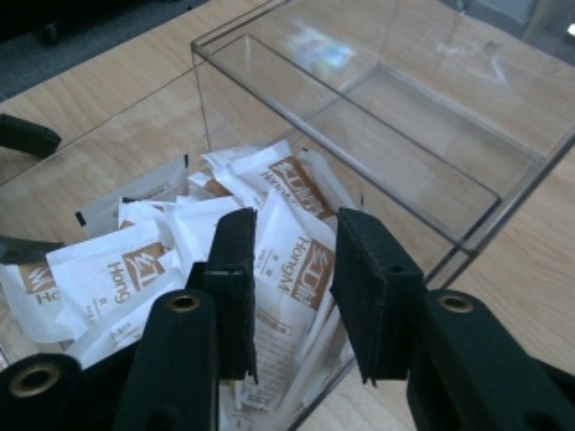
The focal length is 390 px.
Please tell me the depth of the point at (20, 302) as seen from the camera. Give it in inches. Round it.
About 6 in.
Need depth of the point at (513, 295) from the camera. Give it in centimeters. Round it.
About 24 cm.
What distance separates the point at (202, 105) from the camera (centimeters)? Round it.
About 21 cm.
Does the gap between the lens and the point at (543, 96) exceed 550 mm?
Nope.
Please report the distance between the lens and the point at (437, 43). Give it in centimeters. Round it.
About 30 cm.
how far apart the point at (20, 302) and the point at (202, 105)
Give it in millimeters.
About 128 mm.
